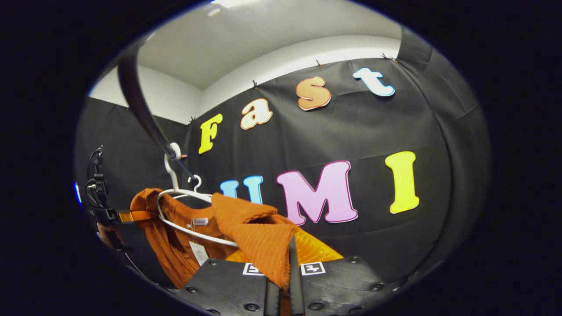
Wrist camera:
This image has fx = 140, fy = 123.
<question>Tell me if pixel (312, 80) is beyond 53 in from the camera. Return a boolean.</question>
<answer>false</answer>
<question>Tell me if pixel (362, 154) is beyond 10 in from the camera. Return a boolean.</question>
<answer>true</answer>
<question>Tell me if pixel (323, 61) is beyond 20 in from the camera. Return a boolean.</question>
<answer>true</answer>
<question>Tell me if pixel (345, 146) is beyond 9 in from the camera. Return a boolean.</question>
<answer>true</answer>
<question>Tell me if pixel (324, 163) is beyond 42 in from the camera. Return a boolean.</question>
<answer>false</answer>
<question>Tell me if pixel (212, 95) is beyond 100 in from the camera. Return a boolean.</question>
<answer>false</answer>
